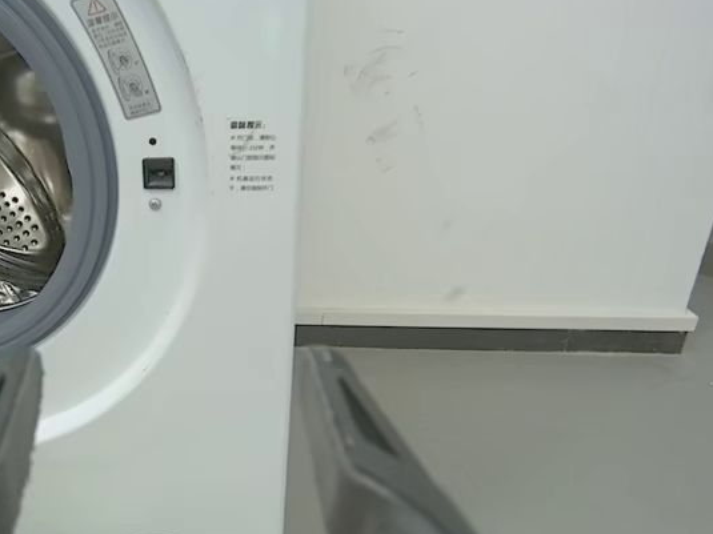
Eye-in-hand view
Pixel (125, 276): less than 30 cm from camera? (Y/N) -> N
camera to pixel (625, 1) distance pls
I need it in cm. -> 102
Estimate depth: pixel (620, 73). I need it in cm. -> 106
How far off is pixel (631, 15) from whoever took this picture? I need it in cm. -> 103
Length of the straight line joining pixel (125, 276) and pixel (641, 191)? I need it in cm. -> 87
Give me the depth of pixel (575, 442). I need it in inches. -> 40
